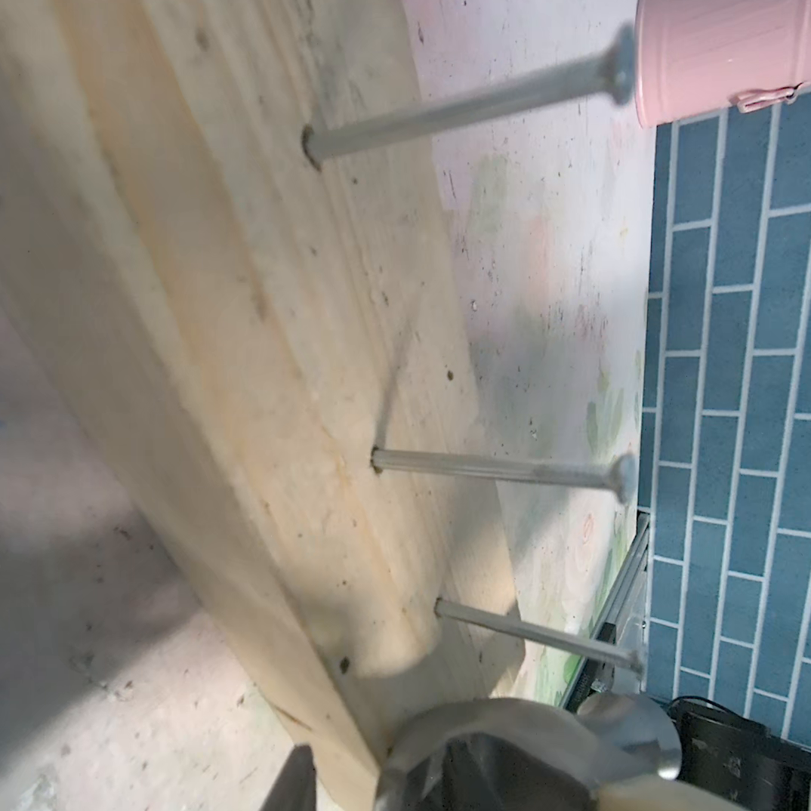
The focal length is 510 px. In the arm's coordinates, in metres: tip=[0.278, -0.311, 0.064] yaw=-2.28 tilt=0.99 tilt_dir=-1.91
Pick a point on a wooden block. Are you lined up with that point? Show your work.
Wooden block: at (227, 294)
Going straight down, the gripper lands at: (300, 711)
Error right in the image ≈ -0.023 m
Error up in the image ≈ 0.075 m
Image right, in the arm's axes = (cos(yaw), sin(yaw)) = (cos(-2.28), sin(-2.28)) = (-0.651, -0.759)
Image up, in the arm's axes = (-sin(yaw), cos(yaw)) = (0.759, -0.651)
Move = error right · image right + error up · image up = -0.023 · (-0.651, -0.759) + 0.075 · (0.759, -0.651) = (0.072, -0.031) m
New position = tip + move = (0.278, -0.311) + (0.072, -0.031) = (0.350, -0.342) m
Distance to move = √(0.072² + (-0.031)²) = 0.078 m
Lined up (within 0.02 m)? 0.078 ≥ 0.02, so no
